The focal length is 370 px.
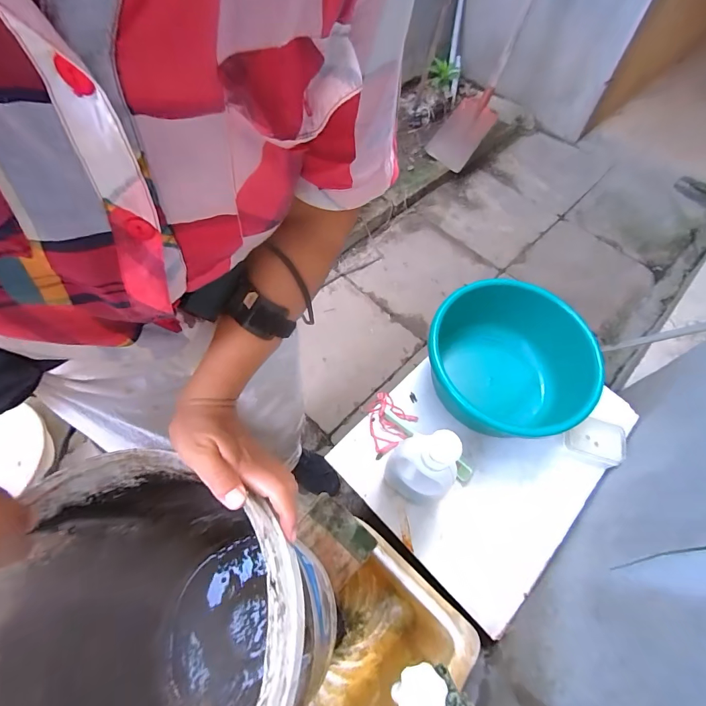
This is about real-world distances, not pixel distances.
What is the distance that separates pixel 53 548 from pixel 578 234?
1.932m

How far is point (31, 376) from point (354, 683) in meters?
0.806

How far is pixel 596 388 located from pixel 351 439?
1.628 ft

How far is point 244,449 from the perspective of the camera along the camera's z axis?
1.147 ft

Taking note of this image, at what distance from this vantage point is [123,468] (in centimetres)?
38.5

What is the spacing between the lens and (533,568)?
70.7 centimetres

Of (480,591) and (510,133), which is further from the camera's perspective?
(510,133)

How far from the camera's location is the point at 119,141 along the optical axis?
0.156 metres

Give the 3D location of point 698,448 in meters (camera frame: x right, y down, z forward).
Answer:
(0.586, 0.162, 0.603)

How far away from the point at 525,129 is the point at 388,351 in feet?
5.277

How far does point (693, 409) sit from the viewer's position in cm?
67.9

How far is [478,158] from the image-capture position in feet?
6.184

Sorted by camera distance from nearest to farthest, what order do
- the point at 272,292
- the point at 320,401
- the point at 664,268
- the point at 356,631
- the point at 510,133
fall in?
the point at 272,292, the point at 356,631, the point at 320,401, the point at 664,268, the point at 510,133

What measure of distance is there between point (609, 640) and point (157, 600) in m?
0.620

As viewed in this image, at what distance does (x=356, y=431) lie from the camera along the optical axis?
31.55 inches

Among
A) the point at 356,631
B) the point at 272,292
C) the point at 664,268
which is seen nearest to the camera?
the point at 272,292

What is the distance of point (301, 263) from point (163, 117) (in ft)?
0.606

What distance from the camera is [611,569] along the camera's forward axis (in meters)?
0.537

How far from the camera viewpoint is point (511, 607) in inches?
26.59

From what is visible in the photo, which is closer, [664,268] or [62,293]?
[62,293]

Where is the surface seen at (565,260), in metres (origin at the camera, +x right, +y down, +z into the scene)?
(0.915, -0.398, 1.558)

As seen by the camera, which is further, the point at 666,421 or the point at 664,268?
the point at 664,268

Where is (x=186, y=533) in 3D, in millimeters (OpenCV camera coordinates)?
(-237, 259, 546)
